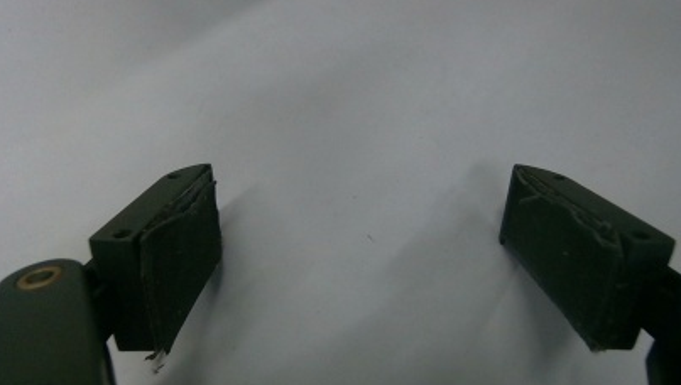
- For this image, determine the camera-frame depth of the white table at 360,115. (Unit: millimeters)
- The z-distance from the camera to the white table at 360,115 is 124 mm.
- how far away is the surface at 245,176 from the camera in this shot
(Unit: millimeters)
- The distance from the camera to the surface at 245,176 is 113 mm.
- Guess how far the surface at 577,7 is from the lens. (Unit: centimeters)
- Along the camera's viewing axis, the surface at 577,7 is 14.9 cm out.
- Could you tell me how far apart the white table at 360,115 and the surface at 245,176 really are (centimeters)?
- The real-world distance between the white table at 360,115 and the surface at 245,176 is approximately 4.3 cm.
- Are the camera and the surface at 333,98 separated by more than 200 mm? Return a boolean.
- false
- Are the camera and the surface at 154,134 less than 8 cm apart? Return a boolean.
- false
